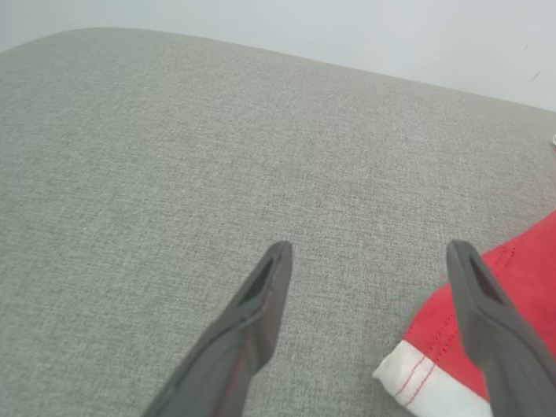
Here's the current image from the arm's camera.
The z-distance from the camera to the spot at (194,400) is 6.7 cm.
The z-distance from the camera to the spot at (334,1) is 56.3 cm.
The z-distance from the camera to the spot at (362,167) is 24.9 cm.
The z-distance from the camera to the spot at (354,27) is 57.4 cm.
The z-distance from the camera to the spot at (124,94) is 31.9 cm.
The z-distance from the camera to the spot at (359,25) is 57.0 cm.
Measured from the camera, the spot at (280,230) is 20.6 cm away.
